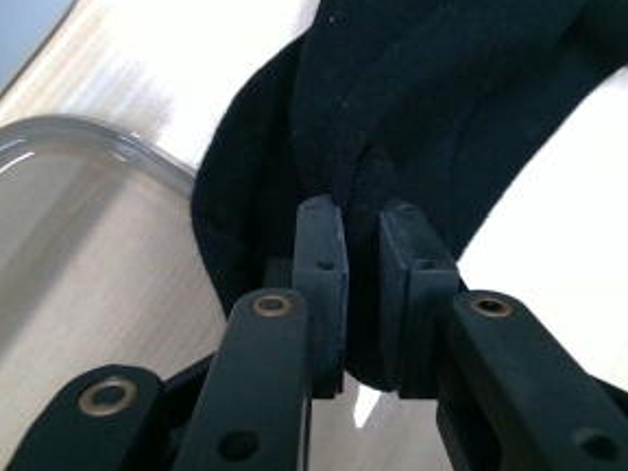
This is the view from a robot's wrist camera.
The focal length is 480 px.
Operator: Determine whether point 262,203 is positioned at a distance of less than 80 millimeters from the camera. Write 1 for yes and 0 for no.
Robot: 0
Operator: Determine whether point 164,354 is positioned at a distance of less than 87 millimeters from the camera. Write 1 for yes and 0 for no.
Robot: 0
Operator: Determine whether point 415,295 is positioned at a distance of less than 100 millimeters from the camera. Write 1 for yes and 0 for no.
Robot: 1
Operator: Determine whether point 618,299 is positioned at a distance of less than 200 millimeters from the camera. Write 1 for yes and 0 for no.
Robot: 1
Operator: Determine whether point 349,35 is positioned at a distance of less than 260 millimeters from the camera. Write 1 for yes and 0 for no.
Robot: 1
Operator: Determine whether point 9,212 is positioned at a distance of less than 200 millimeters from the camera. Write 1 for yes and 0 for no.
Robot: 1
